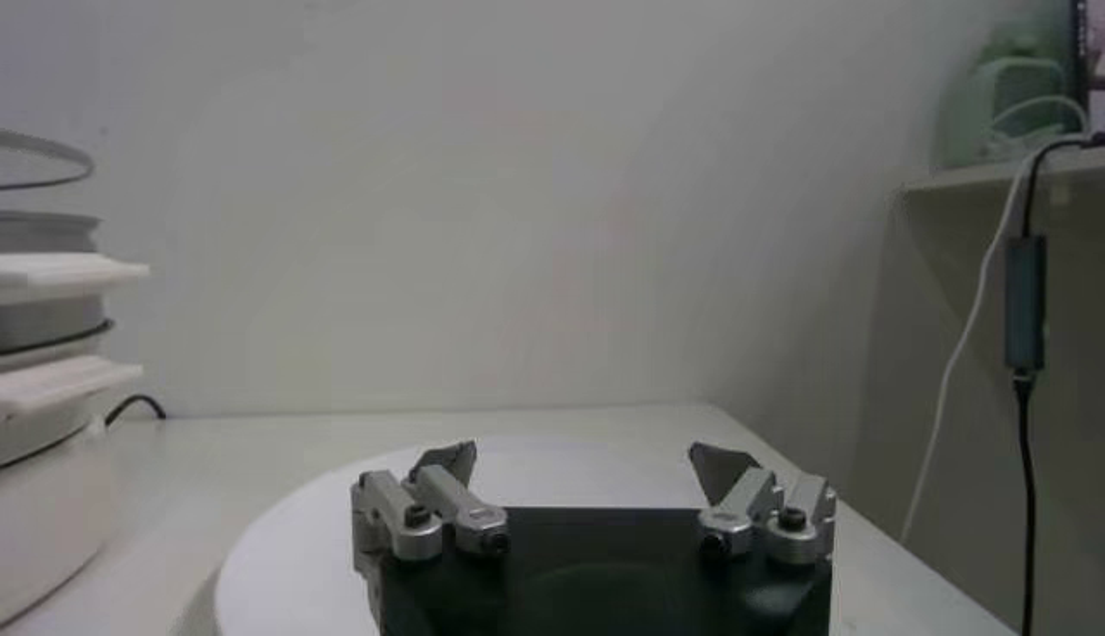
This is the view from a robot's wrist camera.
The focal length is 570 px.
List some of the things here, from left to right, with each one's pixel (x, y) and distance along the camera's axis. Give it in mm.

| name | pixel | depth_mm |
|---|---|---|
| white round board | [292, 572] | 311 |
| black cable | [1022, 384] | 521 |

